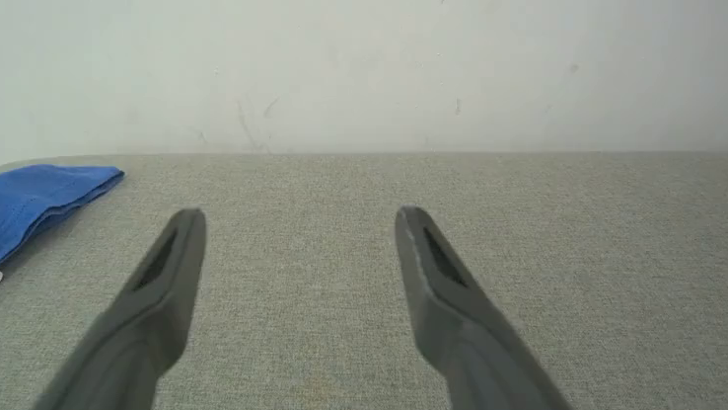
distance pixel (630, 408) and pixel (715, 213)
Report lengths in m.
0.211
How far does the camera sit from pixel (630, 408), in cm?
23.8
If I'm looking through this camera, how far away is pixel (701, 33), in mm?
535
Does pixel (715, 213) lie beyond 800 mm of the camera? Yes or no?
no
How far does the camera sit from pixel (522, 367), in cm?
6.8
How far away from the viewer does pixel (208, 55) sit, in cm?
53.5
